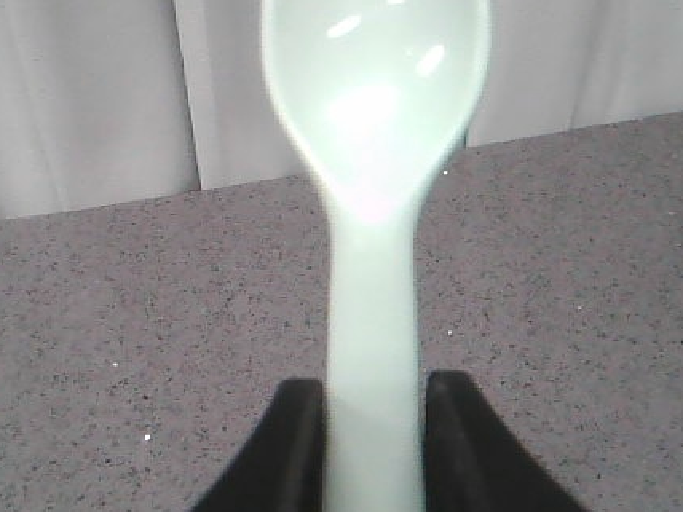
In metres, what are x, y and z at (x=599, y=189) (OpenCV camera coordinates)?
(0.205, -0.053, 0.624)

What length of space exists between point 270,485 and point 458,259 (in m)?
0.492

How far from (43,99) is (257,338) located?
8.88 inches

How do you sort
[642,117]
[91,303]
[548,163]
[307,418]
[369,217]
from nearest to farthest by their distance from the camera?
1. [307,418]
2. [369,217]
3. [91,303]
4. [548,163]
5. [642,117]

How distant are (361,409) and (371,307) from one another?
0.66 inches

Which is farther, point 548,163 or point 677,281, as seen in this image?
point 548,163

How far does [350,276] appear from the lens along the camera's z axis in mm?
120

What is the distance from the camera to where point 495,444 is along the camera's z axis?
9.4 centimetres

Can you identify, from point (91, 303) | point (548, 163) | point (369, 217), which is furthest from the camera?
point (548, 163)

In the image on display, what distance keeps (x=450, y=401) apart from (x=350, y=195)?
0.038 meters

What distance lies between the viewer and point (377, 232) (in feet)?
0.398

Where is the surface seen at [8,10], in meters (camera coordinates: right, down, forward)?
(-0.211, -0.156, 0.510)

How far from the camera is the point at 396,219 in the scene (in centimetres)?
12.2

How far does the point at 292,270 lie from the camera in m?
0.565

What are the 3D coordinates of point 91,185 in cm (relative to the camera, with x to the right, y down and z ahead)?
(-19.0, -5.3, 61.1)

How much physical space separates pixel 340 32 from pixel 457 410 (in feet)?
0.240

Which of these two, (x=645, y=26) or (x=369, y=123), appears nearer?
(x=369, y=123)

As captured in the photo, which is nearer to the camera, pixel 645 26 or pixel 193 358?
pixel 193 358

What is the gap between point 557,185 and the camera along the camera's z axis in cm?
62.9

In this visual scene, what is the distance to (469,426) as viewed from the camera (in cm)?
10.0

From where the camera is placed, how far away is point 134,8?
535mm

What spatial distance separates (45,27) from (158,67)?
0.078m

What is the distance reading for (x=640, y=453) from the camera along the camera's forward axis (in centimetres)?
44.8
